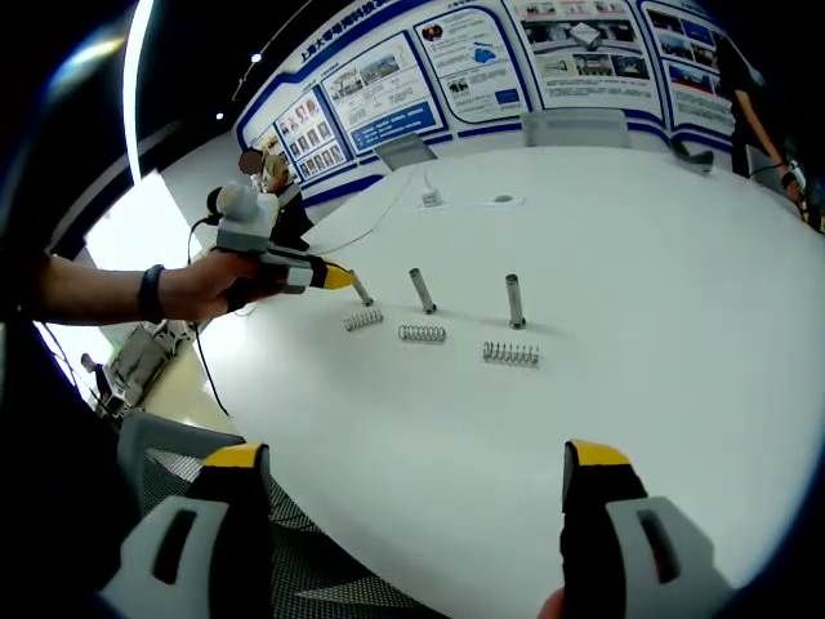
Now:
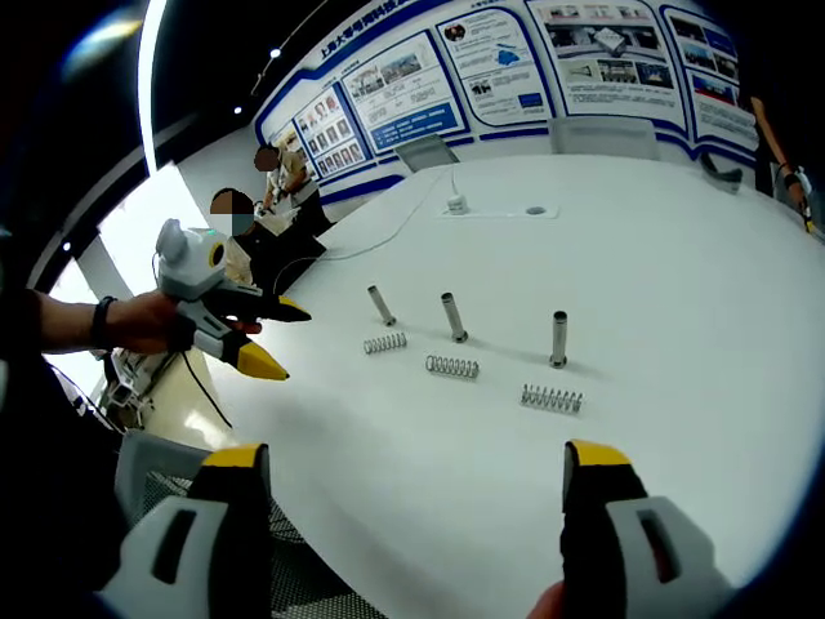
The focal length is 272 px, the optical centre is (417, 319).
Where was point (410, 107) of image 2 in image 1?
[389, 107]
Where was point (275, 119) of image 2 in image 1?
[256, 123]
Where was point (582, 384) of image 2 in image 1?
[538, 340]
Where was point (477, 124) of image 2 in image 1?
[455, 121]
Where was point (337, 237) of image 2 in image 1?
[318, 235]
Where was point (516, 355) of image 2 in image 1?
[479, 321]
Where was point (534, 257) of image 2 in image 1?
[499, 239]
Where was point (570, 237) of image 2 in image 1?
[534, 220]
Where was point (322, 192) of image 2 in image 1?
[305, 195]
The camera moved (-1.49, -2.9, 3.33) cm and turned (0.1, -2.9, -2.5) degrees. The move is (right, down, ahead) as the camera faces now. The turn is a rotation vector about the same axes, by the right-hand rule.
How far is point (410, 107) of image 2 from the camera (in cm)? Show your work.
Same point in image 1: (389, 107)
Lens distortion: too large to triangulate
Depth by eye ≈ 192.7 cm
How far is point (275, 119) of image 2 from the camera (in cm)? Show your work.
Same point in image 1: (256, 123)
Lens distortion: too large to triangulate
Depth by eye ≈ 276.6 cm
